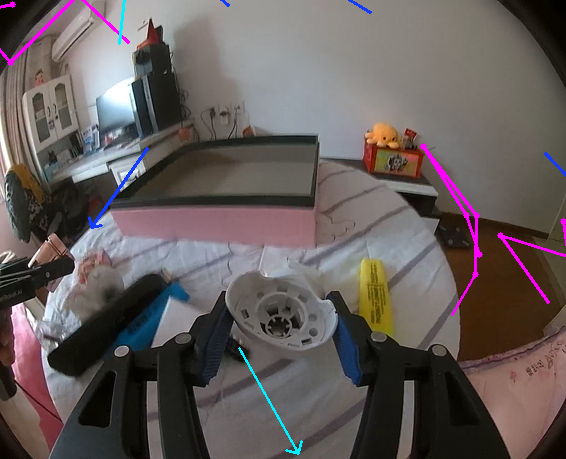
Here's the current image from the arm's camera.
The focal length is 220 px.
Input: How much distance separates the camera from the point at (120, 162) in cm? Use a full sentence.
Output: The range from the camera to the point at (120, 162) is 88.1 cm.
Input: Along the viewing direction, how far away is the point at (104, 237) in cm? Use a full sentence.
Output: Along the camera's viewing axis, the point at (104, 237) is 26.6 cm out.
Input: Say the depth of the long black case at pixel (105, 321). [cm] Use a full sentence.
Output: The estimated depth of the long black case at pixel (105, 321) from the camera is 12.5 cm.
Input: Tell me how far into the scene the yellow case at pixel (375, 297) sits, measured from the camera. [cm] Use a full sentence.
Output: The yellow case at pixel (375, 297) has a depth from the camera of 15.3 cm.
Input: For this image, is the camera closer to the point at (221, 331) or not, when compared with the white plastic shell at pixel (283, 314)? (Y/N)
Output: Y.
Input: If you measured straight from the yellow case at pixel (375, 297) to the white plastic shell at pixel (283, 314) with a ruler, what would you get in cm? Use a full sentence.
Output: As the crow flies, the yellow case at pixel (375, 297) to the white plastic shell at pixel (283, 314) is 8.3 cm.
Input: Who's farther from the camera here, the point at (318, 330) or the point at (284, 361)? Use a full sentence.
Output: When the point at (318, 330) and the point at (284, 361) are compared by camera distance, the farther is the point at (284, 361).
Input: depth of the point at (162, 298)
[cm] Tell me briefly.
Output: The point at (162, 298) is at a depth of 15.2 cm.
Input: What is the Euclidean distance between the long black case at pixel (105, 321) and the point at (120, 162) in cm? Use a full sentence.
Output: The point at (120, 162) lies at a distance from the long black case at pixel (105, 321) of about 114.5 cm.
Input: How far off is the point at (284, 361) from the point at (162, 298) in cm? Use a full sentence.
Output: Between the point at (162, 298) and the point at (284, 361), the distance is 10.4 cm.
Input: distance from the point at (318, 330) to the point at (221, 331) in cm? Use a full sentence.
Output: The point at (318, 330) and the point at (221, 331) sit about 4.7 cm from each other.
